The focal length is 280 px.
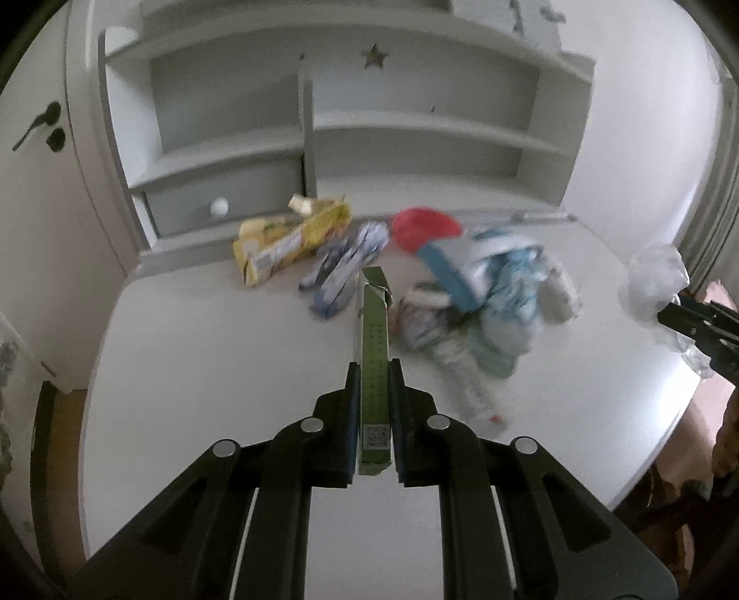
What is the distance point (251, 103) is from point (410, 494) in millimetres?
518

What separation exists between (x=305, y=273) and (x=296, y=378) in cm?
12.1

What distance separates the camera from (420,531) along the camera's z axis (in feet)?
0.43

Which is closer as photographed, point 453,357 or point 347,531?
point 347,531

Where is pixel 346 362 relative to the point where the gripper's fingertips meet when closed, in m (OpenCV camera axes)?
(-0.019, 0.015, 0.091)

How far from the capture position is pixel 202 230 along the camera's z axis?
13.47 inches

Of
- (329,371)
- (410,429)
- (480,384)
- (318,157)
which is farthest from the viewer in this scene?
(318,157)

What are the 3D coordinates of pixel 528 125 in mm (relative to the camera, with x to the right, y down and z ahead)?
(351, -388, 475)

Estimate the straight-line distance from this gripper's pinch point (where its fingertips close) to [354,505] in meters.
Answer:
0.10

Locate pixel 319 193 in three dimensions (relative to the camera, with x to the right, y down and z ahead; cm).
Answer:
(-8.1, -16.7, 42.2)

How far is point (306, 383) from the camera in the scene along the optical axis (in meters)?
0.20

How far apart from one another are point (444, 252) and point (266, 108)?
0.37 meters

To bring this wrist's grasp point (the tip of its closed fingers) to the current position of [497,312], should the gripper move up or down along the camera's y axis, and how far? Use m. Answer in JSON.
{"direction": "up", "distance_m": 0.025}

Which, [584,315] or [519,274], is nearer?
[519,274]

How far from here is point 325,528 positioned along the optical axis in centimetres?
13.2

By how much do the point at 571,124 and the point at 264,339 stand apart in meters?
0.62

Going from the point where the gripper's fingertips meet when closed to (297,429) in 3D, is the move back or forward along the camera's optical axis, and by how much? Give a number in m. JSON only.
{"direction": "back", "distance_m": 0.059}

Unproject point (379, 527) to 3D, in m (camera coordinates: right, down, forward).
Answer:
(0.006, 0.142, 0.135)

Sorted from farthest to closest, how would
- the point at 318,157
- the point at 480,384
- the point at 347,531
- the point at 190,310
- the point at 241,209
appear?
the point at 318,157, the point at 241,209, the point at 190,310, the point at 480,384, the point at 347,531

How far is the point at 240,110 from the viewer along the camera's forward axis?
0.34 metres

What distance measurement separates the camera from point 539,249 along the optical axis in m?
0.26

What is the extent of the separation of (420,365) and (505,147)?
546 mm

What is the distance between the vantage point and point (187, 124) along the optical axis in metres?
0.32

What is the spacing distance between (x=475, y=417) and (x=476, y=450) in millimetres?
135

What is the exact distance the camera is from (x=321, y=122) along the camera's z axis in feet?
1.01

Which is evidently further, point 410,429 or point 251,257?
point 251,257

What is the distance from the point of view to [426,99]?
1.335ft
